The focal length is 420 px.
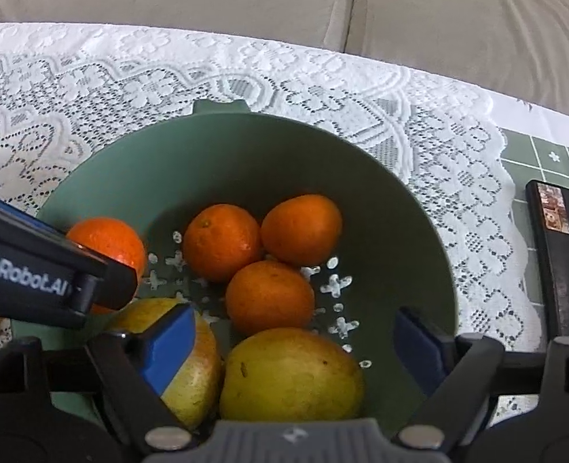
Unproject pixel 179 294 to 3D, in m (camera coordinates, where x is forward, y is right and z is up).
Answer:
(0.255, -0.064, -0.038)

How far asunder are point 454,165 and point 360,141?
8.4cm

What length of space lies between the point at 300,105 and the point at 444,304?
243mm

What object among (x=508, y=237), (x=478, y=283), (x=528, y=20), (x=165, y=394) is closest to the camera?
(x=165, y=394)

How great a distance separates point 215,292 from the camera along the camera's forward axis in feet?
0.844

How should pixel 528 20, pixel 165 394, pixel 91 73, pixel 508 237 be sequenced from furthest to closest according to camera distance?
pixel 528 20
pixel 91 73
pixel 508 237
pixel 165 394

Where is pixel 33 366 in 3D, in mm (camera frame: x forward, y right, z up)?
(71, -49, -27)

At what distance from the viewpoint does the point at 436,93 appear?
403 mm

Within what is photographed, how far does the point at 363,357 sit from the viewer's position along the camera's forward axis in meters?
0.232

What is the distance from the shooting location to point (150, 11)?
47.2 centimetres

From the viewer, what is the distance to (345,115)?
0.367 meters

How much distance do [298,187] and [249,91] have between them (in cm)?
16.7

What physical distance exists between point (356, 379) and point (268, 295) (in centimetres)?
6.2

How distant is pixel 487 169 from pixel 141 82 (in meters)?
0.325

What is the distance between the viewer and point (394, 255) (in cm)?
22.0

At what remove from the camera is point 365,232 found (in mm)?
236

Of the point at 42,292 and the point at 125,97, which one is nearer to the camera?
the point at 42,292

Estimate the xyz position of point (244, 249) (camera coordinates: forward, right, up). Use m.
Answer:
(0.236, -0.022, -0.010)

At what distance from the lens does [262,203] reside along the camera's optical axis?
10.18 inches

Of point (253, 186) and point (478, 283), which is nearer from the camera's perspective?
point (253, 186)

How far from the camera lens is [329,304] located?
0.258m

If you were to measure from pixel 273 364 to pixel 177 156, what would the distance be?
127mm

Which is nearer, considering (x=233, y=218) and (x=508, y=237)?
(x=233, y=218)
